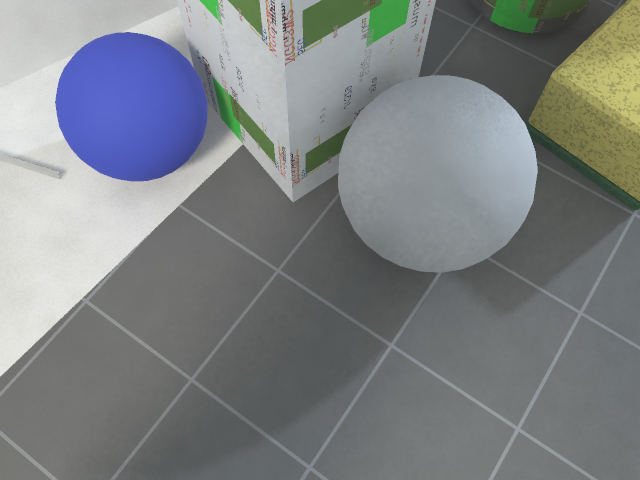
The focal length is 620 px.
The spot at 207,58 is how far from the ball located at 437,173 (metres)? Just the number.
Answer: 0.108
How far away from the viewer does the spot at 207,58 sit (metres)? Just the number.
Answer: 0.243
Camera distance of the ball located at 437,173 (metres)? Just the number.
Answer: 0.190
what depth is the spot at 75,158 at
Answer in metres. Just the number.
Answer: 0.268
Estimate the camera's range to the spot at 491,111. Answer in metres. Just the number.
Answer: 0.197
